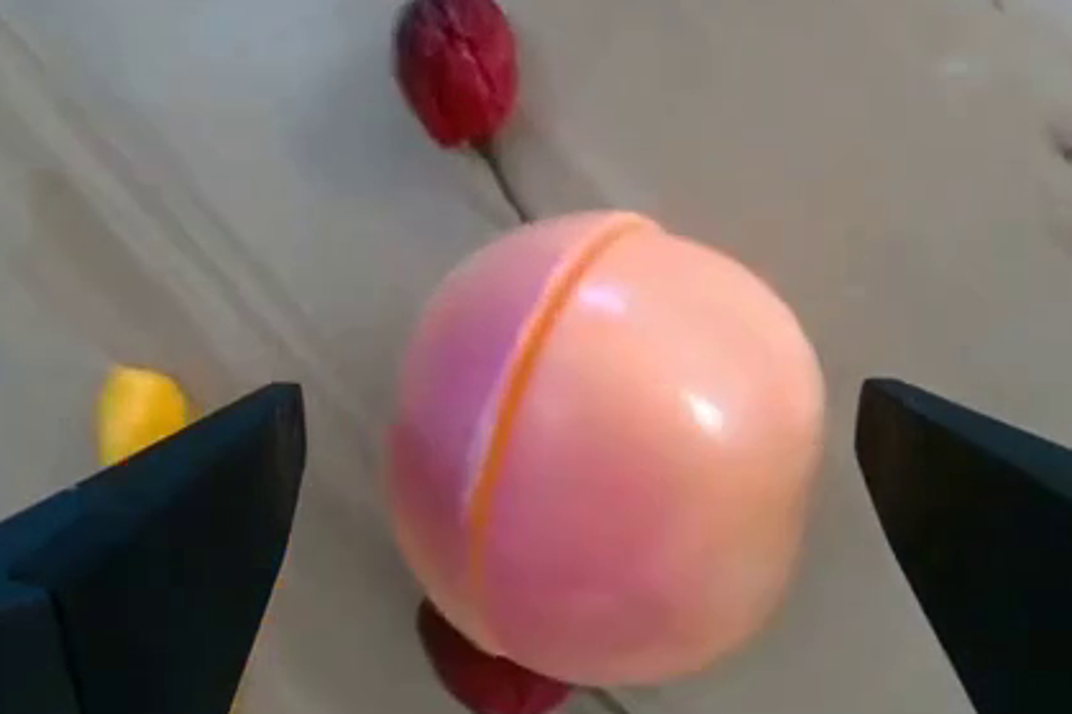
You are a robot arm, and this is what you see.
(1) The red cherry seen at column 454, row 31 and the round pink-orange toy fruit seen at column 607, row 428: which of them is farther from the lens?
A. the red cherry
B. the round pink-orange toy fruit
Solution: A
(2) the round pink-orange toy fruit seen at column 607, row 428 broader than 8 cm
A. No
B. Yes
Solution: A
(3) Measure how far the round pink-orange toy fruit seen at column 607, row 428 and the red cherry seen at column 454, row 31 are from each other.
A. 5.8 cm
B. 11.5 cm
Solution: A
(4) Estimate depth: the stem seen at column 487, row 154.
A. 21.5 cm
B. 37.9 cm
C. 12.2 cm
Solution: C
